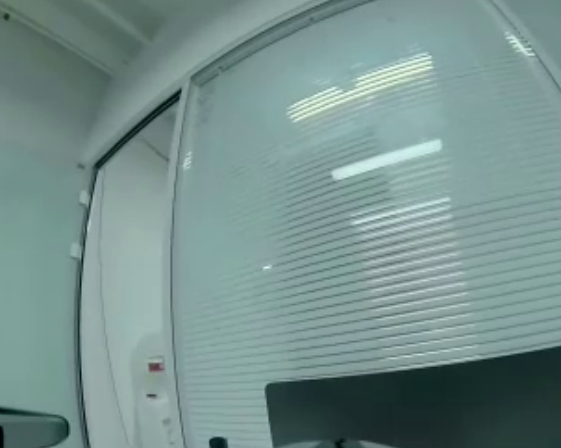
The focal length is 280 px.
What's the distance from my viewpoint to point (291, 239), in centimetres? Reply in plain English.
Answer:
In camera coordinates, point (291, 239) has a depth of 72.5cm.
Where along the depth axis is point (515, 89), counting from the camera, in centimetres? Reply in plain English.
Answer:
In camera coordinates, point (515, 89) has a depth of 55.5cm.
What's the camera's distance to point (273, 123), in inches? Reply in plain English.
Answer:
Looking through the camera, point (273, 123) is about 36.9in away.
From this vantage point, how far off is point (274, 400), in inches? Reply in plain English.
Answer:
From where the picture was taken, point (274, 400) is about 21.7in away.
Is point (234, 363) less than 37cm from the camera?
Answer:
no
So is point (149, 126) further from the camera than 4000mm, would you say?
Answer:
no
